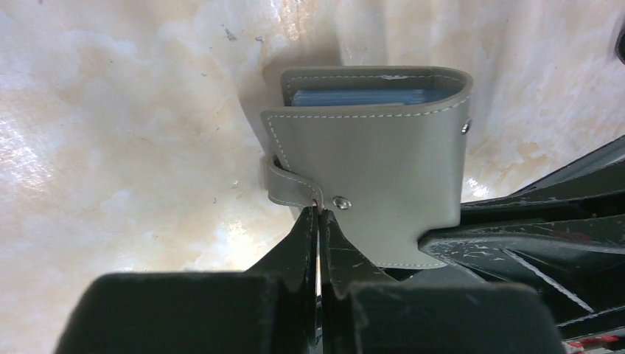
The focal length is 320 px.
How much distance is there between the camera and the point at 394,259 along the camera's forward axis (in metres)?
0.168

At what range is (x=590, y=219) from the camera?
5.09 inches

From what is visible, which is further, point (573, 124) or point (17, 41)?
point (573, 124)

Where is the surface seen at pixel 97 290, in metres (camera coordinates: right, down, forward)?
(-0.023, 0.012, 0.033)

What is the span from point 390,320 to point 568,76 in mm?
278

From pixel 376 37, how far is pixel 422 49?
30mm

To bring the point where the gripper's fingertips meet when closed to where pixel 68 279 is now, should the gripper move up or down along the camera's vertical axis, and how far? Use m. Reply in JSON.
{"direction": "down", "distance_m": 0.026}

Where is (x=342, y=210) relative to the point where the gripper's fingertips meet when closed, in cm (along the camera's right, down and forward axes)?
(1.2, -0.4, 0.1)

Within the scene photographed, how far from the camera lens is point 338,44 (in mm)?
142

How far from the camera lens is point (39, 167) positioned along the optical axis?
0.116 metres

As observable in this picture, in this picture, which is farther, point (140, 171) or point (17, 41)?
point (140, 171)

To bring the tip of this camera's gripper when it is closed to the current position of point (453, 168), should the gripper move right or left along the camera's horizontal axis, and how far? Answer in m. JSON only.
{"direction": "right", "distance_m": 0.052}

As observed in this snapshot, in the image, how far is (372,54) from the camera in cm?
15.2

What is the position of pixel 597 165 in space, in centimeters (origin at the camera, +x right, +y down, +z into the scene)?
(27.2, -1.1, 30.6)

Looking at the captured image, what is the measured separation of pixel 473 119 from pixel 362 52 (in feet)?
0.331

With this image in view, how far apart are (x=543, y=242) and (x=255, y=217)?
0.437 feet

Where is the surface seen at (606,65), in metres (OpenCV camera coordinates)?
(0.222, -0.086, 0.242)

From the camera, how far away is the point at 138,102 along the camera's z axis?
11.9 cm

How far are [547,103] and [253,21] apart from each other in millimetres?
224

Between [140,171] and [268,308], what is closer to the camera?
[268,308]

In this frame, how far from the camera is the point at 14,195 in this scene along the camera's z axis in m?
0.116

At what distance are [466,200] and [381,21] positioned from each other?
0.534 feet

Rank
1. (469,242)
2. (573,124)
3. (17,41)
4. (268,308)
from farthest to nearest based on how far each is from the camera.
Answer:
(573,124) → (469,242) → (17,41) → (268,308)

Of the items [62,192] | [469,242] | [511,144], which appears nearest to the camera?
[62,192]

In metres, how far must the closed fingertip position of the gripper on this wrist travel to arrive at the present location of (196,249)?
0.066

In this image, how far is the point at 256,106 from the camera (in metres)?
0.140

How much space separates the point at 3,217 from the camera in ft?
0.389
